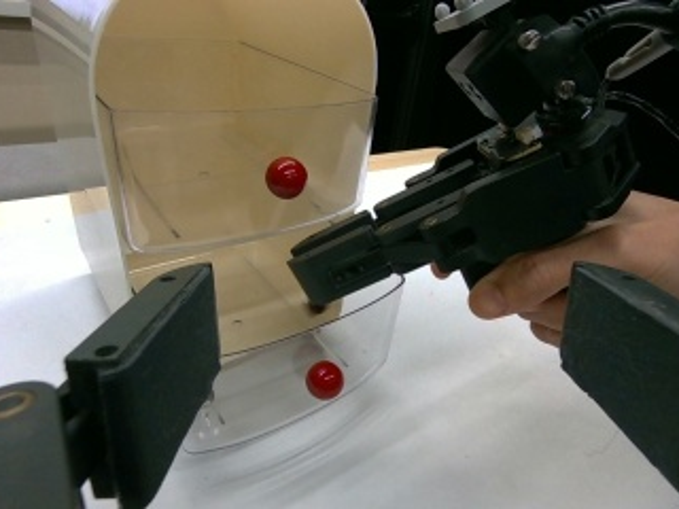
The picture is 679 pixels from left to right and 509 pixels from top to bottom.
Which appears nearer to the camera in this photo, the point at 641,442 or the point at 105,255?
the point at 641,442

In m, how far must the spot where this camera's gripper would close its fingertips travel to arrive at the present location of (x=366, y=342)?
0.125

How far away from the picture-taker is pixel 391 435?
0.253 metres

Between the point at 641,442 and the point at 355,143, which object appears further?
the point at 355,143

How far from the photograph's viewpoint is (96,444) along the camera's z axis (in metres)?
0.066

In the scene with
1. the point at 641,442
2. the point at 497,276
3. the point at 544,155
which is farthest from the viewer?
the point at 497,276

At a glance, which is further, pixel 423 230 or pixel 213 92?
pixel 213 92

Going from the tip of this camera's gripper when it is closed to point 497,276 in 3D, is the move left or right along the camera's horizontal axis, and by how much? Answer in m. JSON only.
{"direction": "right", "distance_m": 0.049}

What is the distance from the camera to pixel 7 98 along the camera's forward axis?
1.315m

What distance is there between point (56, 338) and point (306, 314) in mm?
155

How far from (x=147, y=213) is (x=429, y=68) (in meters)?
1.289

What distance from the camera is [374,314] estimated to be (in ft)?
0.738

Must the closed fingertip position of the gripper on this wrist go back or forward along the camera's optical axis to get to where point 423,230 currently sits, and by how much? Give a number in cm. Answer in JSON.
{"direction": "forward", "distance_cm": 5.4}

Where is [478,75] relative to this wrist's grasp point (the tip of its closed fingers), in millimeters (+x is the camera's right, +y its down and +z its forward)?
(35, -70, 44)

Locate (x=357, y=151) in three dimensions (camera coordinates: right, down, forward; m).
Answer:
(0.009, -0.051, 0.227)

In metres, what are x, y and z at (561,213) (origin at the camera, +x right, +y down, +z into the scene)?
(0.077, -0.014, 0.158)

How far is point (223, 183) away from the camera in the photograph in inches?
7.35

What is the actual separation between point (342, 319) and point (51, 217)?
0.343 meters

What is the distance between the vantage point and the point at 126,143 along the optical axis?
16.6 cm

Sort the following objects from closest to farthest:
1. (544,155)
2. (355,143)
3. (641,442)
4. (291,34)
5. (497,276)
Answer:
(641,442) → (544,155) → (497,276) → (355,143) → (291,34)

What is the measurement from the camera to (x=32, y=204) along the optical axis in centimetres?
44.3

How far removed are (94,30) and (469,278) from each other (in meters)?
0.160

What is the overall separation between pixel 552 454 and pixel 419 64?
124.5 centimetres

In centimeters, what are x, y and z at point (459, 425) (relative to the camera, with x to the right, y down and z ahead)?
(7.0, 9.9, 26.4)

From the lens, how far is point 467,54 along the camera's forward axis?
6.54 inches

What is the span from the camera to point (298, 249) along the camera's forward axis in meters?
0.206
